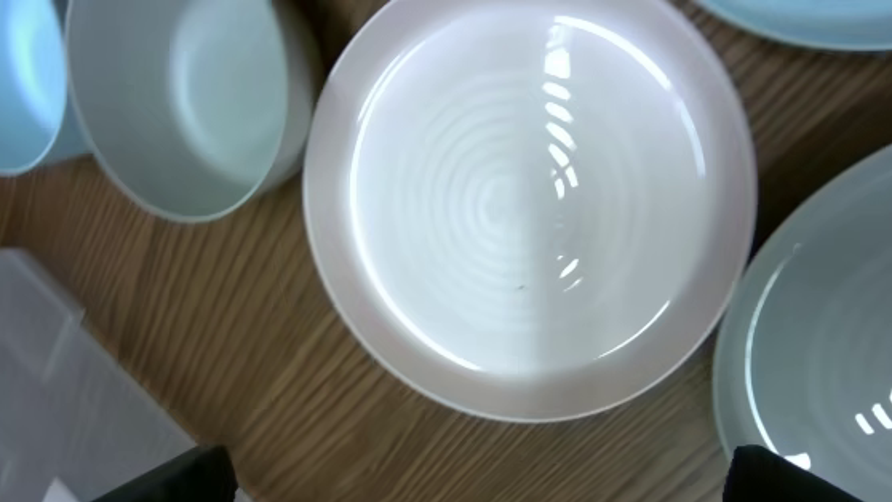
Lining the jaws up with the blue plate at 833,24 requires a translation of twelve centimetres to the right and eight centimetres up.
